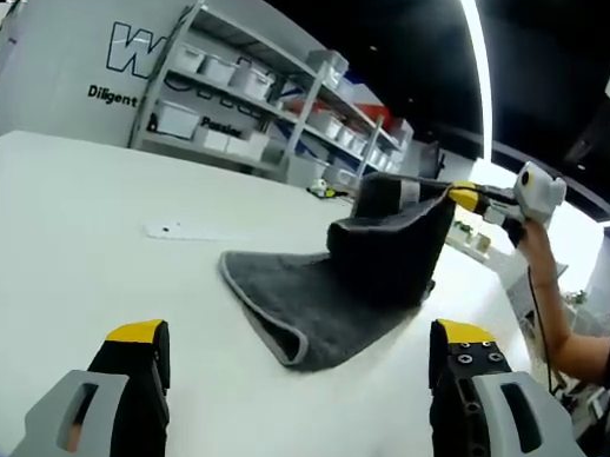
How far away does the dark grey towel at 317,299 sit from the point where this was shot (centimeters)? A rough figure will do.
30

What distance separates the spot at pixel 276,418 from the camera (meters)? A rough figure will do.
0.13

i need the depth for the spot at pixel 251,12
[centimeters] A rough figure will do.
200

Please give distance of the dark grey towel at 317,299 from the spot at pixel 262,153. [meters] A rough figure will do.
2.67

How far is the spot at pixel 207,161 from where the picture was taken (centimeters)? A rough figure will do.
259

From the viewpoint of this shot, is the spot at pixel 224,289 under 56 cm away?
Yes.

